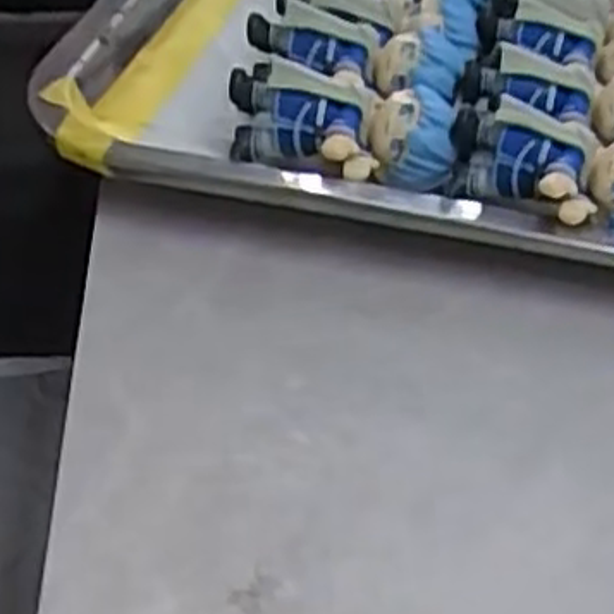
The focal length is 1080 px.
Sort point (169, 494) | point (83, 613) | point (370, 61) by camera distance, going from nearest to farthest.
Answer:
point (83, 613), point (169, 494), point (370, 61)

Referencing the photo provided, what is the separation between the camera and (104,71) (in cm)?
34.3

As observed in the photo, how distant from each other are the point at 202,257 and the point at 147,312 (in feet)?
0.080

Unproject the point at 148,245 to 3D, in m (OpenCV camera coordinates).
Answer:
(-0.042, -0.016, 0.298)

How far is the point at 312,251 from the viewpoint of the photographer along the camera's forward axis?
295mm

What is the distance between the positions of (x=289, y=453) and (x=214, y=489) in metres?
0.020

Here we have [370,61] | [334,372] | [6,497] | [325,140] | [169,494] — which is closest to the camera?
[169,494]

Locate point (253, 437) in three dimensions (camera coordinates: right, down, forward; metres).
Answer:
(-0.012, 0.030, 0.245)

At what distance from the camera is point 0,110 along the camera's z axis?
746mm

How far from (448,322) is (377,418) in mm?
40

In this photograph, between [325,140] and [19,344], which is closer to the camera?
[325,140]

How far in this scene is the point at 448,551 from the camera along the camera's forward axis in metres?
0.219

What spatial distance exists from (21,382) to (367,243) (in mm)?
581

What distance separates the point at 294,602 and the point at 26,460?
1.930ft

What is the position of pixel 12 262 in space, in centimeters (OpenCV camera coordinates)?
(-20.2, -2.9, 78.4)

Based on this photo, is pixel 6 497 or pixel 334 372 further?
pixel 6 497

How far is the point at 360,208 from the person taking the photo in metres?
0.288

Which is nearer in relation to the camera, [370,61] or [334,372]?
[334,372]

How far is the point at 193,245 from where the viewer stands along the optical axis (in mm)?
299

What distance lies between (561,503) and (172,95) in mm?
191

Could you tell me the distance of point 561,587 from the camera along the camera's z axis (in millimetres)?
211

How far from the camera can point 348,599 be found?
0.209 meters

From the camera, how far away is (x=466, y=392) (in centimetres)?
25.7
